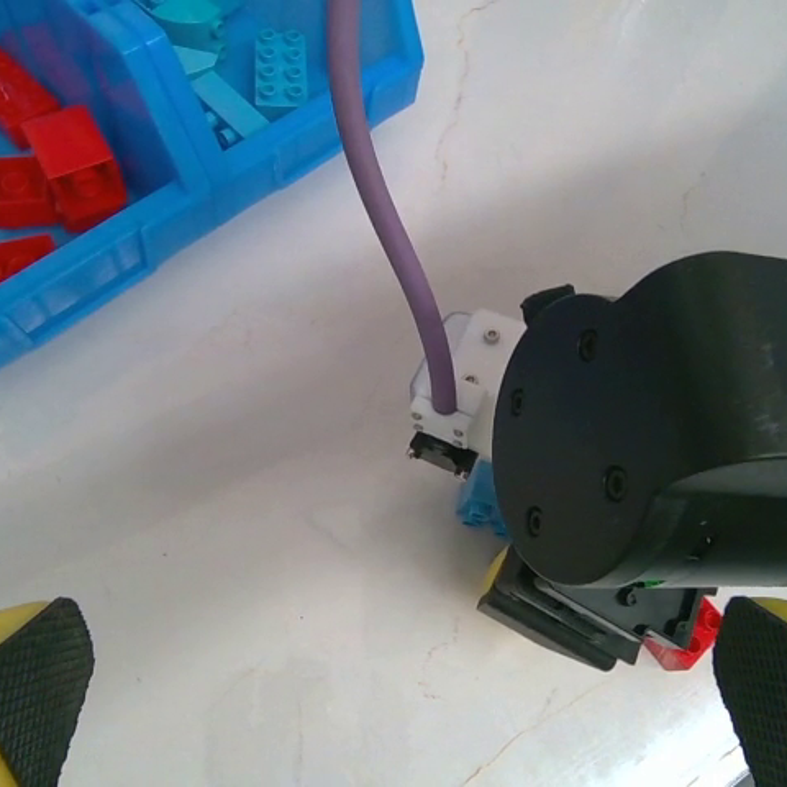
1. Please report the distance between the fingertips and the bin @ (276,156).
Roughly 0.29 metres.
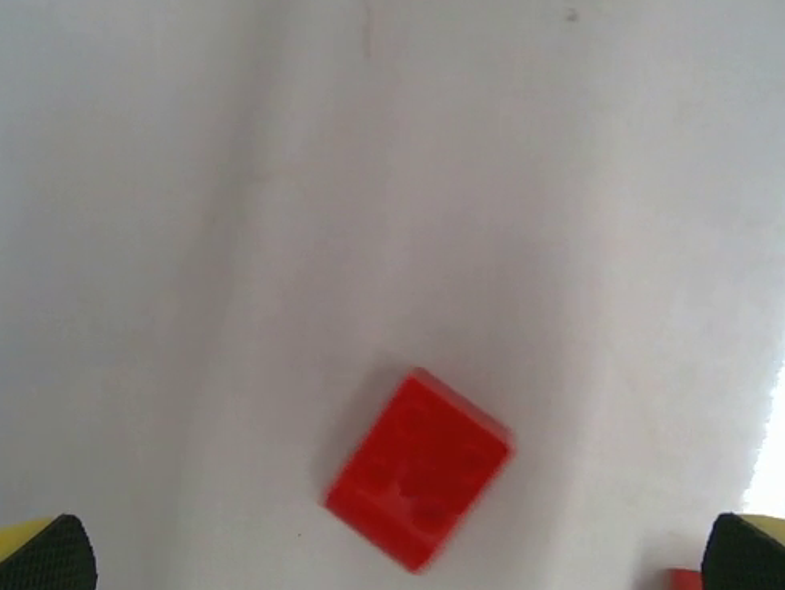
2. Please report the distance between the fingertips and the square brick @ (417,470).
Roughly 0.06 metres.
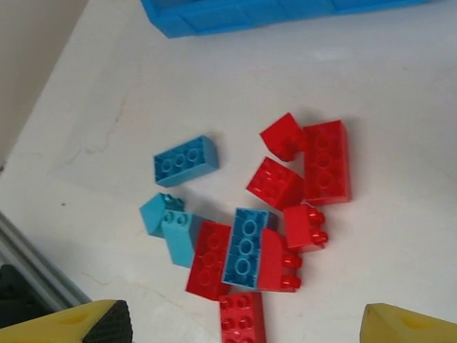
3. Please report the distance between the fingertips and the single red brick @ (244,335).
Roughly 0.22 metres.
